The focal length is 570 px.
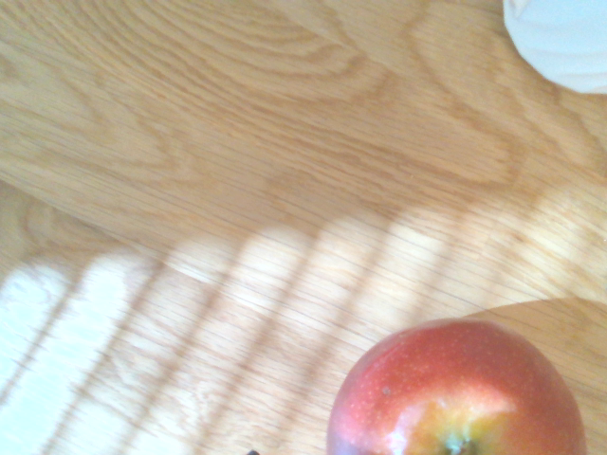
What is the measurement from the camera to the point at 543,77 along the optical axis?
229mm

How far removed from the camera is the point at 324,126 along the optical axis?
227 mm

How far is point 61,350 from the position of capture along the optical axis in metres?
0.22

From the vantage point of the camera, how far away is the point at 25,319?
0.711 feet

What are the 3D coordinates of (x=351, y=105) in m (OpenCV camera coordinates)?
(0.018, -0.046, 0.228)

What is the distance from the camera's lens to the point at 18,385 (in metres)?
0.21

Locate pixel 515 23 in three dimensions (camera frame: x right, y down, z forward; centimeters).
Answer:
(7.9, -7.5, 21.9)

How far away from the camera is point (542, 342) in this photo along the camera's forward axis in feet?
0.71

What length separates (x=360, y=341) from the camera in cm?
21.7

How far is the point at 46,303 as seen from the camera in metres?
0.22

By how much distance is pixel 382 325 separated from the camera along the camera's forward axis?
0.22 meters

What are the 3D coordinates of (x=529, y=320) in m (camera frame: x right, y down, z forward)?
(0.084, 0.037, 0.217)
